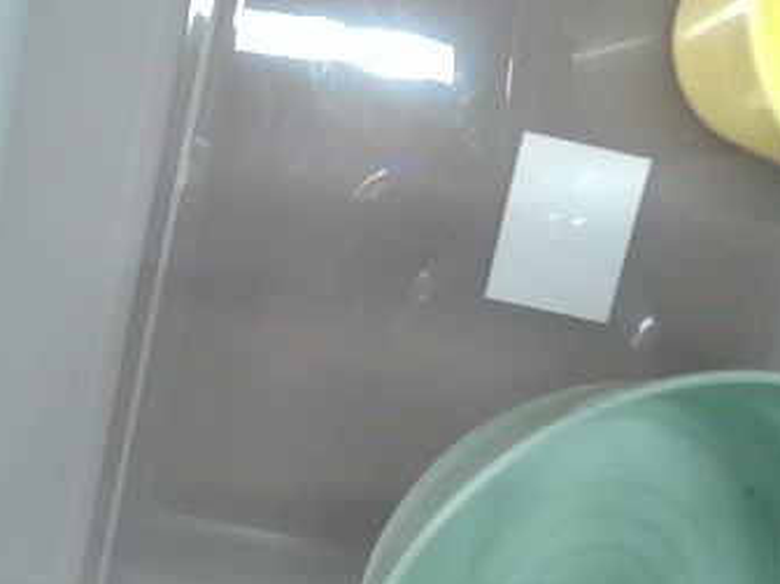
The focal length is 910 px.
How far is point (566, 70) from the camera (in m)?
0.239
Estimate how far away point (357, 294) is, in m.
0.253
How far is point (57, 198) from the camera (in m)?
0.194
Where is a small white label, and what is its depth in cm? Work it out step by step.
Position in the image: (573, 194)
Edges: (547, 310), (588, 146)
Size in pixels = √((588 - 547)² + (310 - 146)²) = 169 px
True size ≈ 4.6 cm
Distance = focal length · true size / size in pixels = 910 · 4.6 / 169 = 24.8 cm
